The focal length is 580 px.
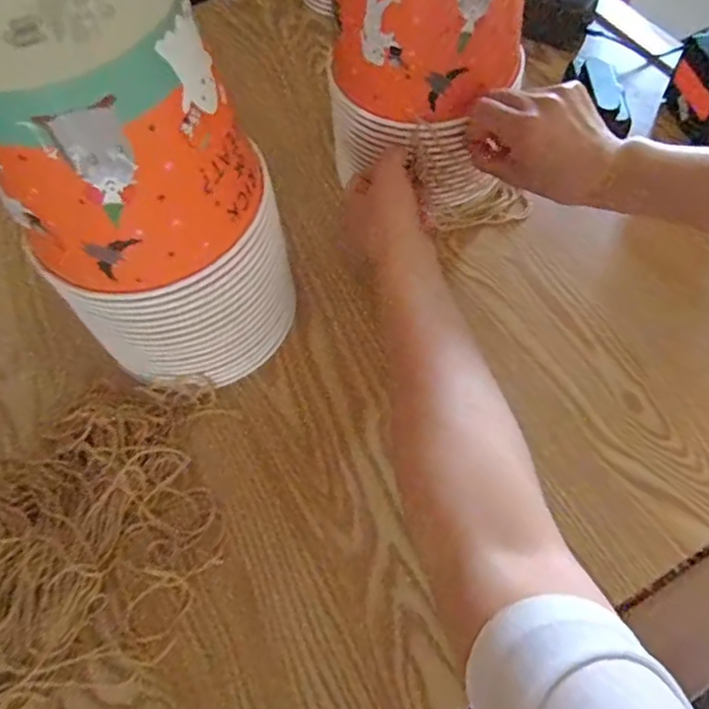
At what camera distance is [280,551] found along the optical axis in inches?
15.88

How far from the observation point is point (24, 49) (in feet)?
0.896

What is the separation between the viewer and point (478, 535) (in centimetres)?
27.7

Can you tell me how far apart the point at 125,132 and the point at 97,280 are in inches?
4.15

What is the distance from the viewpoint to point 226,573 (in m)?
0.396

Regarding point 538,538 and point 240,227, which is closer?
point 538,538

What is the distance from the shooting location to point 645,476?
1.363 ft

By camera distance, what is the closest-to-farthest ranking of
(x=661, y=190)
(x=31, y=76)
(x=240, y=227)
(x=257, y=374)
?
(x=31, y=76) < (x=240, y=227) < (x=661, y=190) < (x=257, y=374)

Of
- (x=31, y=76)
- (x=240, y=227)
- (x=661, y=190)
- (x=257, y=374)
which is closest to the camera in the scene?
(x=31, y=76)

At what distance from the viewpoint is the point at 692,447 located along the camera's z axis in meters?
0.422

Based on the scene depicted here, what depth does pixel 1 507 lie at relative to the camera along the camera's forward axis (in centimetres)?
40.8

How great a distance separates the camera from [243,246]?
0.409 meters

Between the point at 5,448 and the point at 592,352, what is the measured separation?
0.456 metres

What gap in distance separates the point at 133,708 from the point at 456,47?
18.67 inches

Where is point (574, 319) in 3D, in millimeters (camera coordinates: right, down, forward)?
(183, -30, 480)

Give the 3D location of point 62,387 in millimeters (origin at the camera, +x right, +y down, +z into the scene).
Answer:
(-229, 25, 462)

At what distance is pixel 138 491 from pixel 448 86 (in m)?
0.364

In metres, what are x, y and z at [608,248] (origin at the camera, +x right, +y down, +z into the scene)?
(0.226, -0.095, 0.511)

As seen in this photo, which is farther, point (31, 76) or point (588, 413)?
point (588, 413)

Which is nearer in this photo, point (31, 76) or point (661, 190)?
point (31, 76)

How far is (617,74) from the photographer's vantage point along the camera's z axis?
605 millimetres

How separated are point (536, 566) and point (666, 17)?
2.601 m

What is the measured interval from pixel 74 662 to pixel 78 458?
13.1cm
